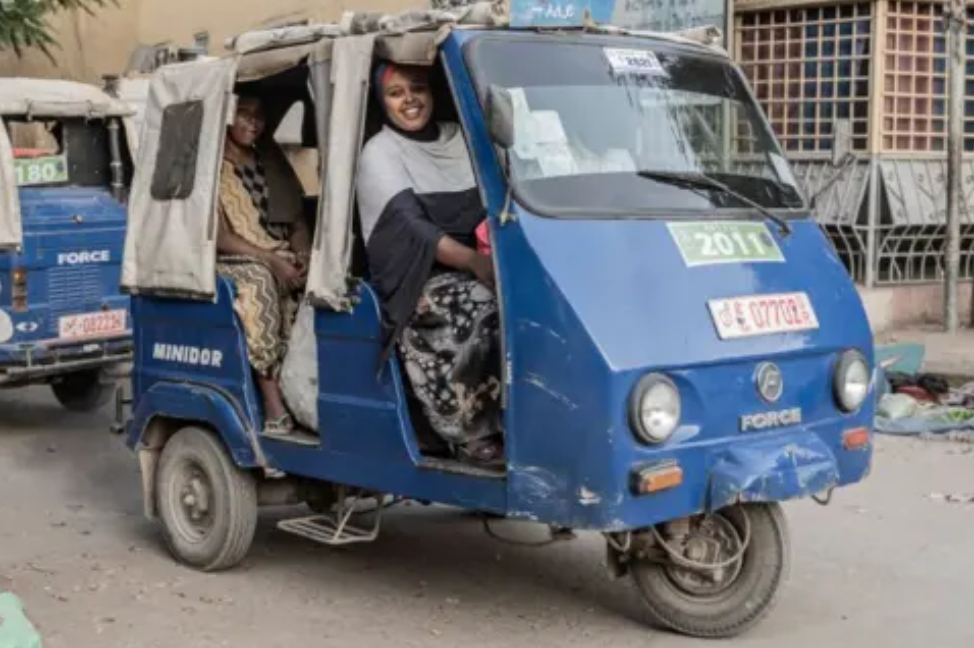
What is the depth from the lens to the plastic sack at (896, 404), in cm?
946.9
